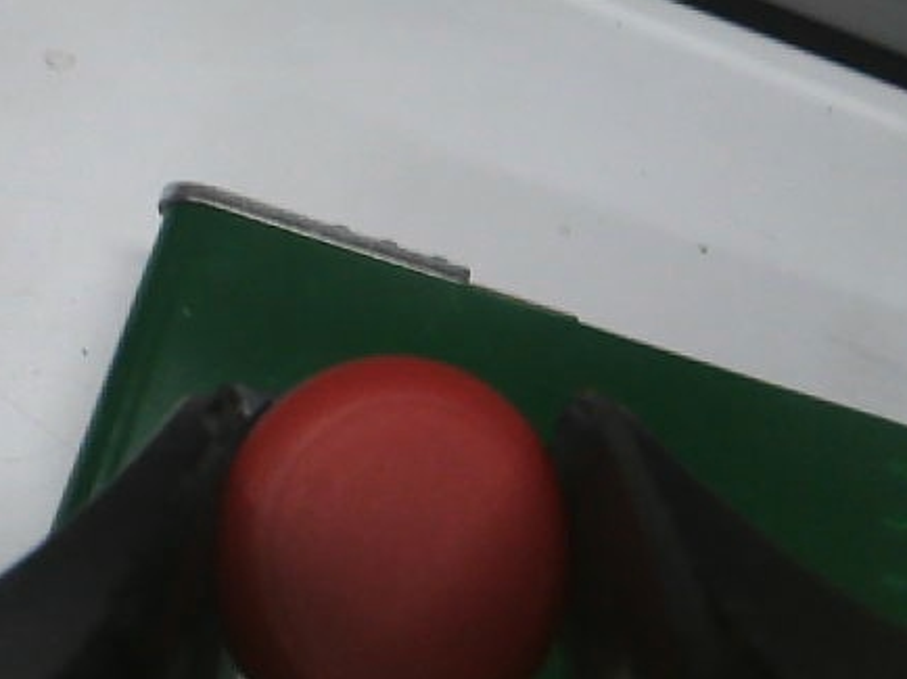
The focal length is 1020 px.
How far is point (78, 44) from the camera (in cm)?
33.2
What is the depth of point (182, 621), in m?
0.094
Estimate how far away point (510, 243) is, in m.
0.351
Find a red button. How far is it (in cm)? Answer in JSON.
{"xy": [389, 560], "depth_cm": 10.2}
